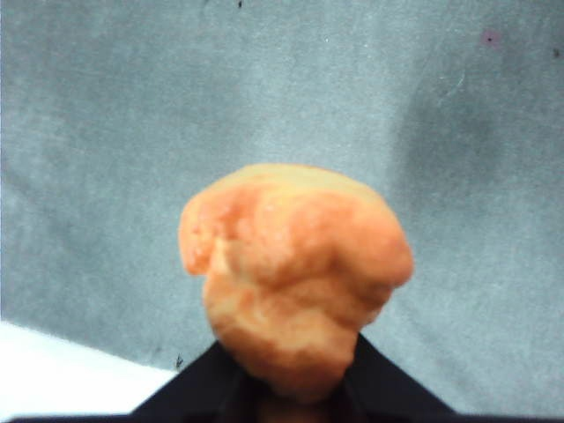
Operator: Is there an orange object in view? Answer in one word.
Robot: Yes
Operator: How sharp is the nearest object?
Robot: The nearest object is soft and out of focus.
Operator: Quick one: depth of the point at <295, 274>? Round it.
Robot: 7 centimetres
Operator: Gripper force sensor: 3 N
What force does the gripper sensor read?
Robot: The gripper force sensor reads 3 N.
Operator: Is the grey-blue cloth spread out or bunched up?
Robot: Spread out
Operator: Looking at this photo, what's the depth of the surface at <226, 34>? Round it.
Robot: 27 centimetres
Operator: How much farther away does the surface at <82, 301> sit than the surface at <357, 241>? Round it.
Robot: 23 centimetres
